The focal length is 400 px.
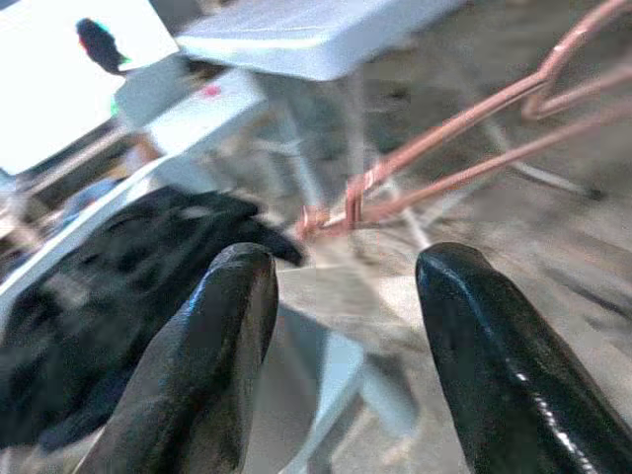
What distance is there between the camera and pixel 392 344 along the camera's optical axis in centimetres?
101.0

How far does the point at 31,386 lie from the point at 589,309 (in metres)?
1.00

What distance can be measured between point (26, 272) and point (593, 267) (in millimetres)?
1143

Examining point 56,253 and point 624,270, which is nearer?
point 56,253

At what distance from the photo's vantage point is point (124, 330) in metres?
0.39

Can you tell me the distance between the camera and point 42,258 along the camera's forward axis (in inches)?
23.26

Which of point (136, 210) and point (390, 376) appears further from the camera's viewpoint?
point (390, 376)

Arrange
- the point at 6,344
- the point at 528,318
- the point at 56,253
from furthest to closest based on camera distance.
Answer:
the point at 56,253
the point at 6,344
the point at 528,318

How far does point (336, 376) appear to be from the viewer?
2.244ft

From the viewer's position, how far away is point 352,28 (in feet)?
1.41

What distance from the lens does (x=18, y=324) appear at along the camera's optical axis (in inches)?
18.14

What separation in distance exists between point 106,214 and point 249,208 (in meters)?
0.25

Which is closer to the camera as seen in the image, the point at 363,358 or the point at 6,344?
the point at 6,344

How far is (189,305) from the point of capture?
7.2 cm

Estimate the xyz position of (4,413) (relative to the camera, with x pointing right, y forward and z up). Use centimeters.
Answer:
(-30.0, 38.1, -17.0)

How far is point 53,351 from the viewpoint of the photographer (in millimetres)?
384

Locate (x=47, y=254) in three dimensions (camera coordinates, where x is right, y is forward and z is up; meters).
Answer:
(-0.405, 0.593, -0.027)

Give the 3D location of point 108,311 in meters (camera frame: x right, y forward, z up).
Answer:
(-0.216, 0.408, -0.078)

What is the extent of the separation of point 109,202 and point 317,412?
47.9 centimetres

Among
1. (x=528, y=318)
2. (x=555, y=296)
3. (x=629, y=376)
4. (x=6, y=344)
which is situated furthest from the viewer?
(x=555, y=296)

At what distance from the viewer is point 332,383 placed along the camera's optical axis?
678mm

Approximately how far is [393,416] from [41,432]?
62.4cm

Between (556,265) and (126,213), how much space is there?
0.97 meters
